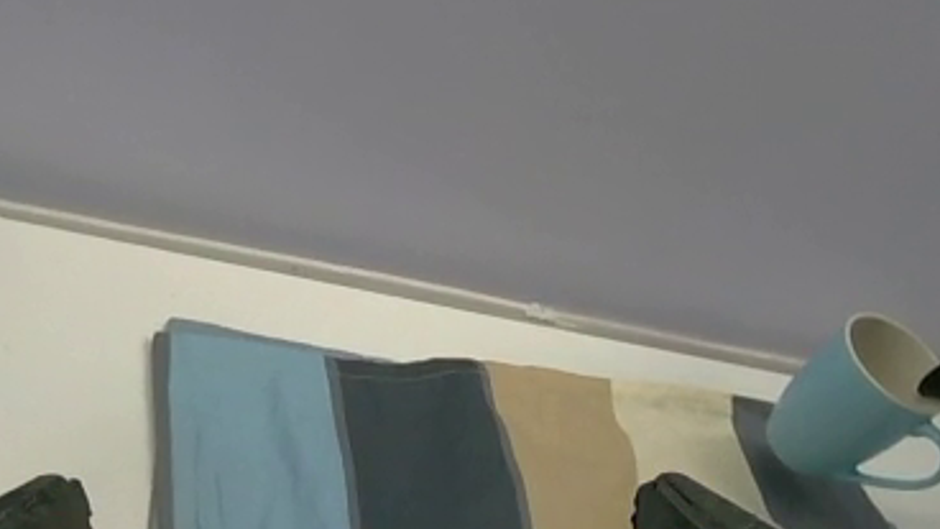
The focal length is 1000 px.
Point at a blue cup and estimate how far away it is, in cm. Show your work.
Pixel: (849, 405)
Edge pixels: (855, 480), (884, 319)
Apparent size = sqrt((884 - 855)^2 + (480 - 319)^2) = 164 px
Real size ≈ 11.6 cm
Distance from the camera = focal length * real size / apparent size = 1000 * 11.6 / 164 = 70.7 cm
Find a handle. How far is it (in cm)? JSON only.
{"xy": [931, 430], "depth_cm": 68.6}
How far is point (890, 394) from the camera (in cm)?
64.4
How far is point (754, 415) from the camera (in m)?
0.798
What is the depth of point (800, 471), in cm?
72.3
